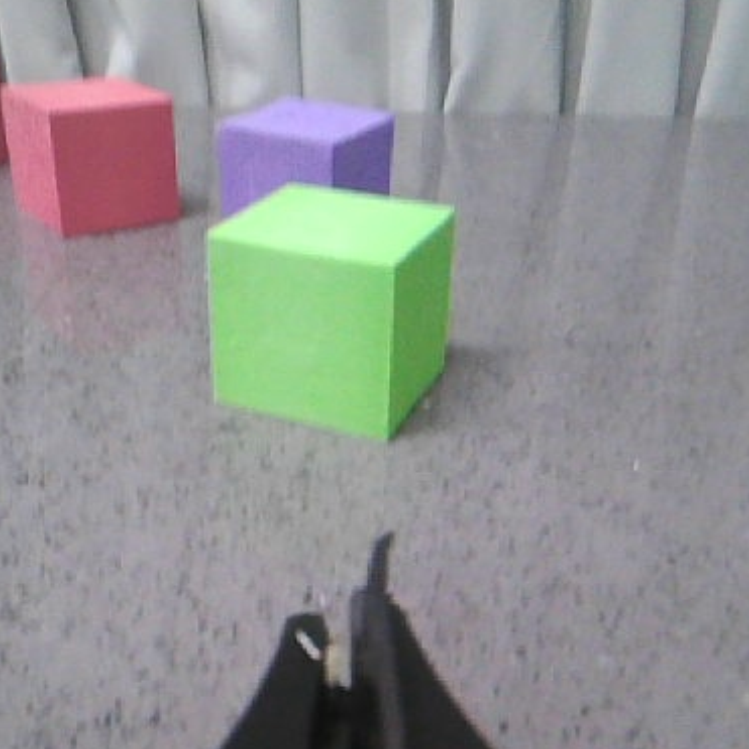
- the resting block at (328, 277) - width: 3.2 in
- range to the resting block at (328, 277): 11.4 in
